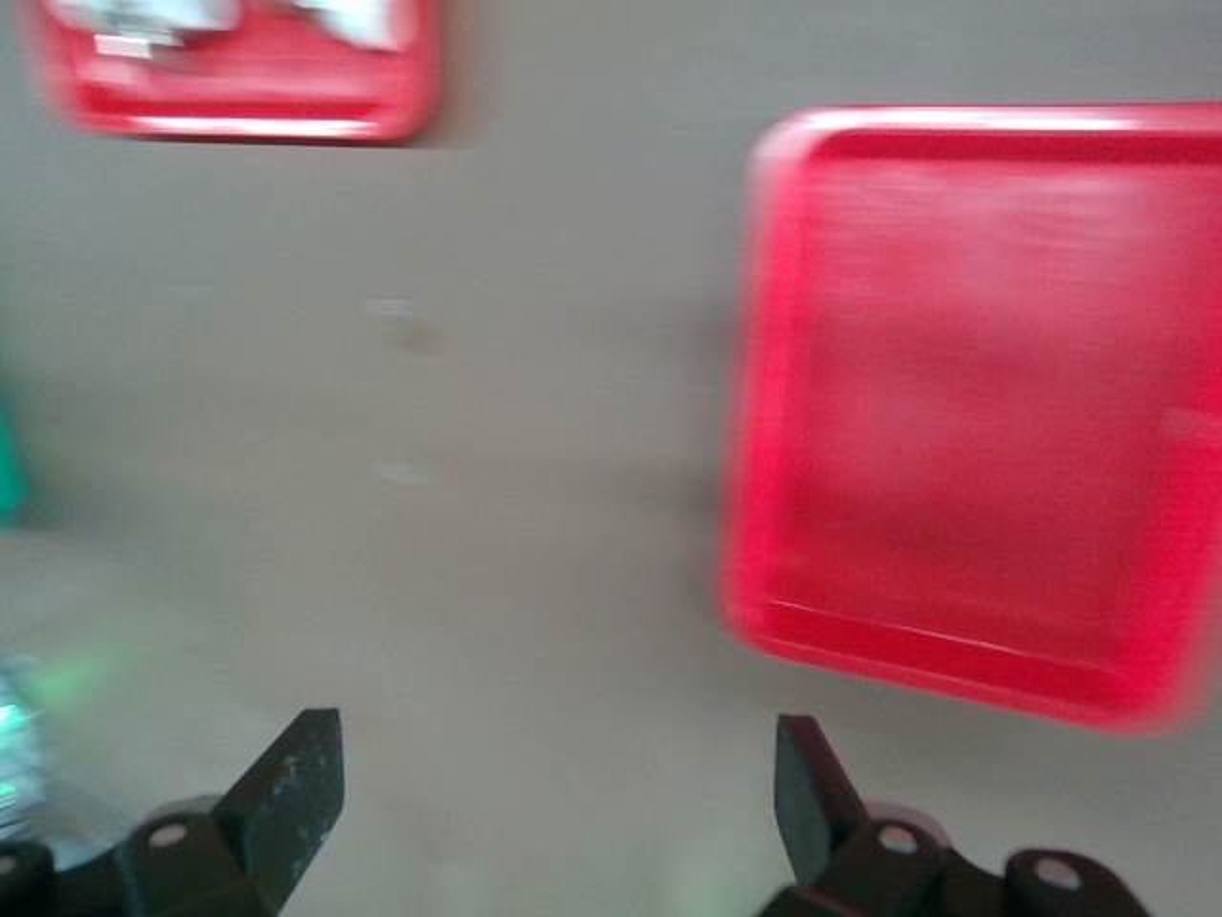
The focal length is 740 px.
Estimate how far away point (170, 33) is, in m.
0.510
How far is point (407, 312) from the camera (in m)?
0.550
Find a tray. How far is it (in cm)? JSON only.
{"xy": [766, 554], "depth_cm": 49.3}
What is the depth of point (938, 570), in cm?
46.5
